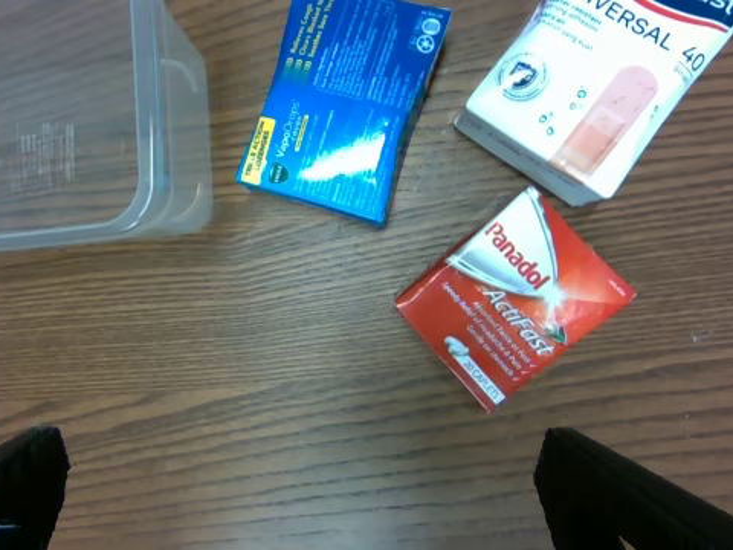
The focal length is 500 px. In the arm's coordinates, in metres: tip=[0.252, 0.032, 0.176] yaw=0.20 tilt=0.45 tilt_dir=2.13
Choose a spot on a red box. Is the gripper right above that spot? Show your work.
Red box: pixel (521, 289)
Going straight down, the gripper lands at: (352, 333)
Error right in the image: about 0.081 m
Error up in the image: about 0.027 m
Image right, in the arm's axes = (cos(yaw), sin(yaw)) = (cos(0.20), sin(0.20)) = (0.980, 0.199)
Image up, in the arm's axes = (-sin(yaw), cos(yaw)) = (-0.199, 0.980)
Move = error right * image right + error up * image up = 0.081 * (0.980, 0.199) + 0.027 * (-0.199, 0.980) = (0.074, 0.043) m
Target = tip + move = (0.252, 0.032) + (0.074, 0.043) = (0.326, 0.075) m
Length of the move = sqrt(0.074^2 + 0.043^2) = 0.086 m
Lined up (within 0.02 m)? 0.086 >= 0.02, so no
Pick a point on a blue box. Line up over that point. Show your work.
Blue box: pixel (362, 45)
Going straight down, the gripper lands at: (352, 333)
Error right in the image: about 0.005 m
Error up in the image: about 0.149 m
Image right, in the arm's axes = (cos(yaw), sin(yaw)) = (cos(0.20), sin(0.20)) = (0.980, 0.199)
Image up, in the arm's axes = (-sin(yaw), cos(yaw)) = (-0.199, 0.980)
Move = error right * image right + error up * image up = 0.005 * (0.980, 0.199) + 0.149 * (-0.199, 0.980) = (-0.025, 0.147) m
Target = tip + move = (0.252, 0.032) + (-0.025, 0.147) = (0.227, 0.179) m
Length of the move = sqrt((-0.025)^2 + 0.147^2) = 0.149 m
Lined up before moving (within 0.02 m)? 0.149 >= 0.02, so no
